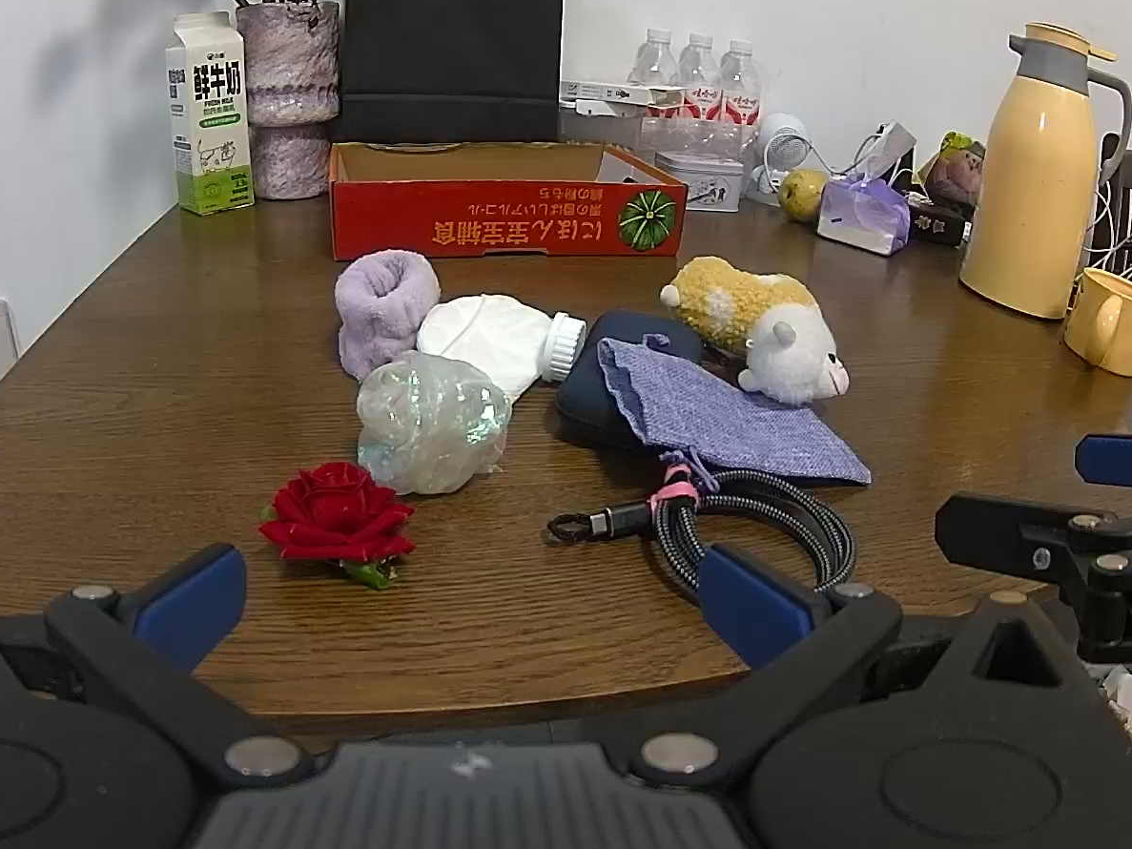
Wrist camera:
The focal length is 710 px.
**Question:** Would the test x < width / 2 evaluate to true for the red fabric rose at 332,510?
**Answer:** yes

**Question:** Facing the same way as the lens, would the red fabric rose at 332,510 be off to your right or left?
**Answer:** left

